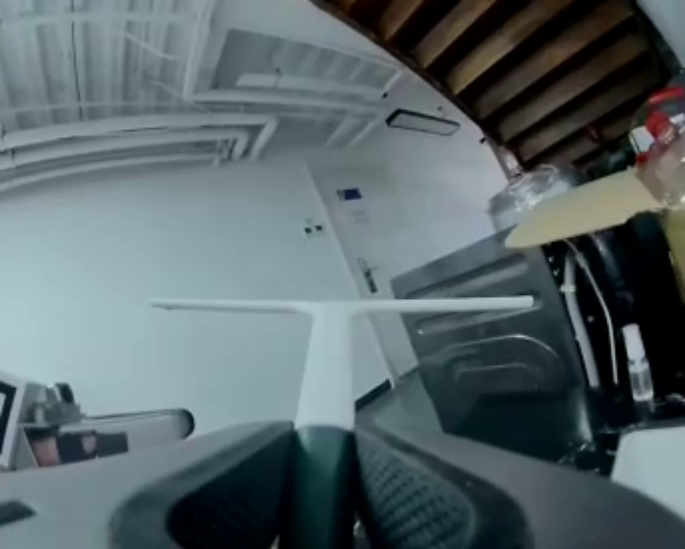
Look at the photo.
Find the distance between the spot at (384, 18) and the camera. 1.4 m.
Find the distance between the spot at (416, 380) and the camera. 2.4 m.
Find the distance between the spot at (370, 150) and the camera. 3.3 m.
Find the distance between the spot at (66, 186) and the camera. 1.5 m.
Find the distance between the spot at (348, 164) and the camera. 3.0 m.
